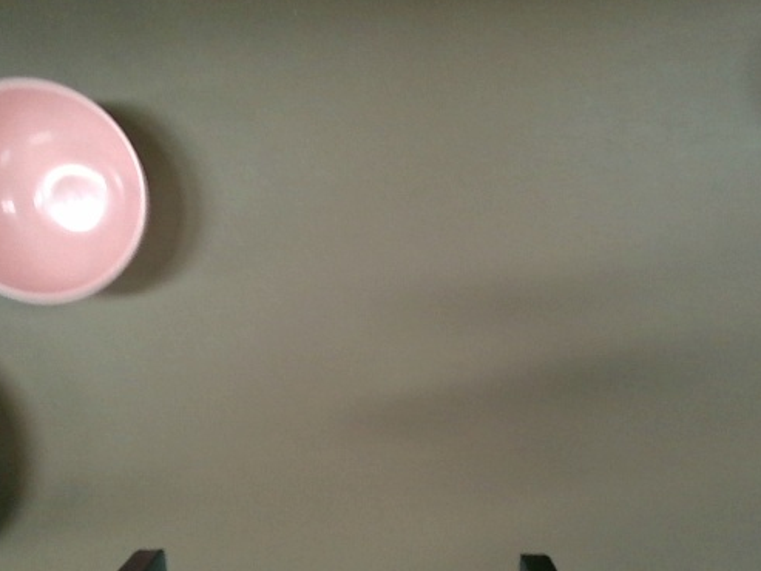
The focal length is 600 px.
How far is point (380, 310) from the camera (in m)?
0.454
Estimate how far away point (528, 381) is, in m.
0.471
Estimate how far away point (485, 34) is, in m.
0.427
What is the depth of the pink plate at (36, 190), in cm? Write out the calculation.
True span: about 14.3 cm
Edges: (36, 79), (36, 303)
Span in pixels = 303 - 79 = 224 px
Depth = focal length * true span / span in pixels = 600 * 14.3 / 224 = 38.3 cm
